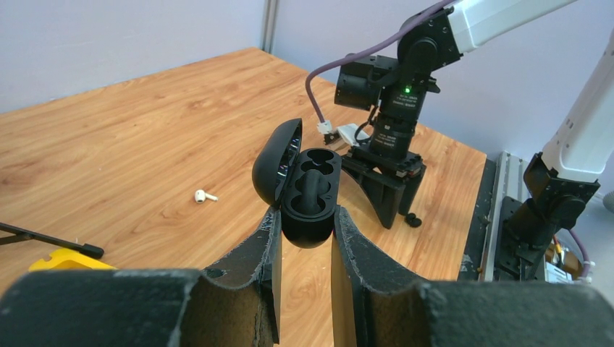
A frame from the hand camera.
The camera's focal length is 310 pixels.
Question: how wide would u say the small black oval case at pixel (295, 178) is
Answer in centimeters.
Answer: ~4.0 cm

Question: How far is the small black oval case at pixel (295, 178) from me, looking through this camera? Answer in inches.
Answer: ~5.5 in

